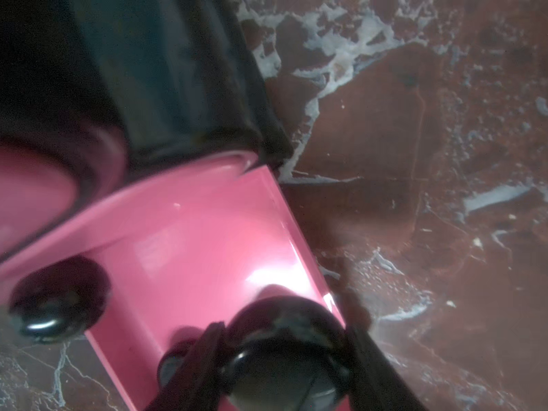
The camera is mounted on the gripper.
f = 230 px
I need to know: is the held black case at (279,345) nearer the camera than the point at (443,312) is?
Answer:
yep
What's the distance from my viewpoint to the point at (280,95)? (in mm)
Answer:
155 millimetres
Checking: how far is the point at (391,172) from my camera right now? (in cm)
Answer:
14.4 centimetres
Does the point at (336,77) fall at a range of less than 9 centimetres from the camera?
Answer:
nope
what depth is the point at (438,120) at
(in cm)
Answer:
13.3 centimetres
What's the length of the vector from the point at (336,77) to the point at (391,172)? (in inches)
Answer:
2.6 inches
